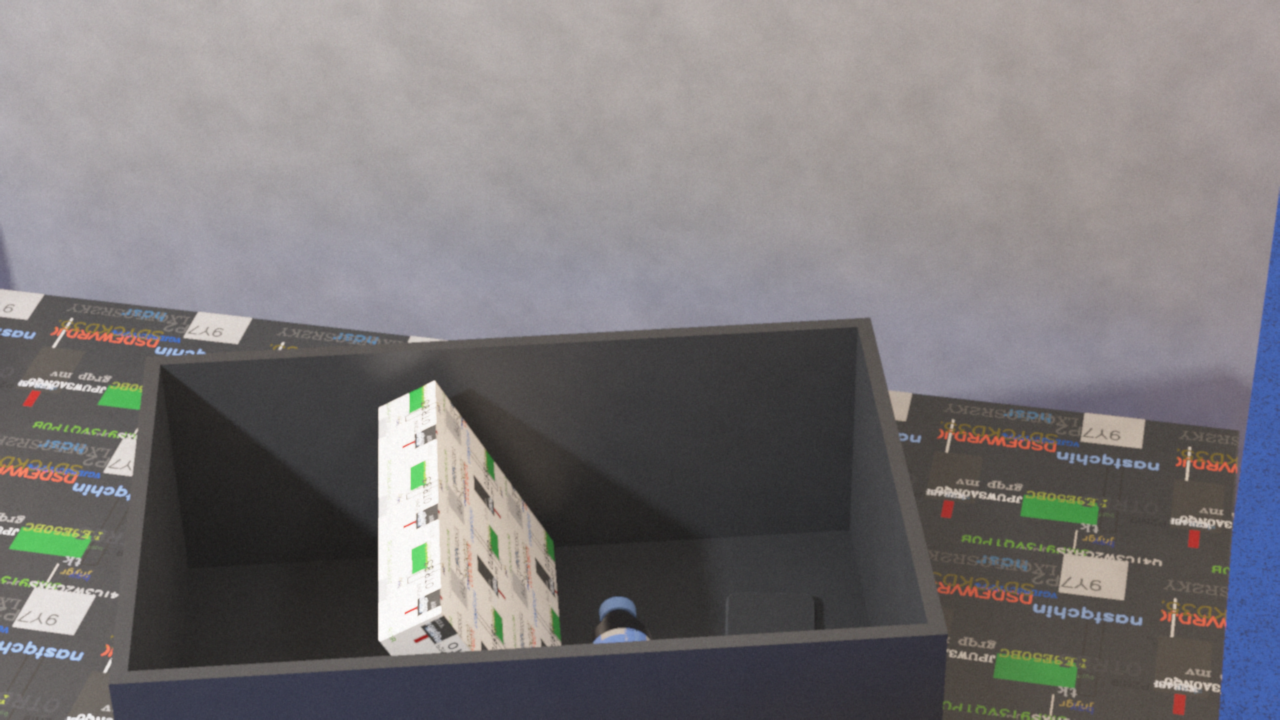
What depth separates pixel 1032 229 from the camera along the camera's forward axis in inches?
105.00

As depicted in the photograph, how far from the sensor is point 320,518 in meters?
2.443

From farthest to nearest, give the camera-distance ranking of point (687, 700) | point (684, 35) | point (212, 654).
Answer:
point (684, 35) → point (212, 654) → point (687, 700)

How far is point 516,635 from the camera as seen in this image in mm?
2244

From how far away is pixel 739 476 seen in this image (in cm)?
245.0

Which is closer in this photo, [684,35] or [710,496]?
[710,496]

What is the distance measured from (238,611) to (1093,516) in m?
0.748

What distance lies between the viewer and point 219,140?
9.203 feet

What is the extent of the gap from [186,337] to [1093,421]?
867 millimetres

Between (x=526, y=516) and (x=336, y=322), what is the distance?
56.7 centimetres

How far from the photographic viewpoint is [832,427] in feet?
7.960

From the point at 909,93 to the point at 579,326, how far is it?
1.440 ft

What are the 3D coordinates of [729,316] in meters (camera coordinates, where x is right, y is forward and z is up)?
(0.088, 2.798, 0.043)

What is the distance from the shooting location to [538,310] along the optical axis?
284.3cm

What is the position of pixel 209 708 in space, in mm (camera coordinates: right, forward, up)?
(-308, 2043, -249)

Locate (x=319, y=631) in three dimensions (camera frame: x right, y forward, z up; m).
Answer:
(-0.269, 2.394, -0.228)

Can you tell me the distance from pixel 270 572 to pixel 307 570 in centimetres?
3.2

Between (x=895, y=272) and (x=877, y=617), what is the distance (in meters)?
0.488

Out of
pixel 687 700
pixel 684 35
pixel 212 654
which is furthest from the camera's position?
pixel 684 35

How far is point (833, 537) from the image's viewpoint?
2486 mm

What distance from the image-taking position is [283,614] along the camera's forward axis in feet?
7.916

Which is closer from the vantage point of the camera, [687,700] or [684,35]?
[687,700]

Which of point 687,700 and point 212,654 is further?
point 212,654
